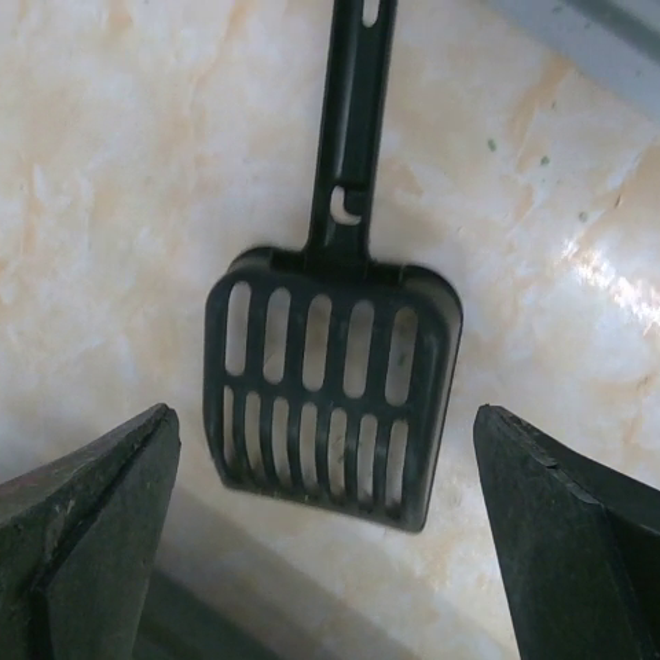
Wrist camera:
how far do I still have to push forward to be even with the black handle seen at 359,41 The fingertips would draw level with the black handle seen at 359,41 after a forward move of 0.133 m.
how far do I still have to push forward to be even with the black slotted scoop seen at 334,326 The fingertips would draw level with the black slotted scoop seen at 334,326 after a forward move of 0.062 m.
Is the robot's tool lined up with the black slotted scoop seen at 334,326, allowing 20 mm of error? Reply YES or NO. NO
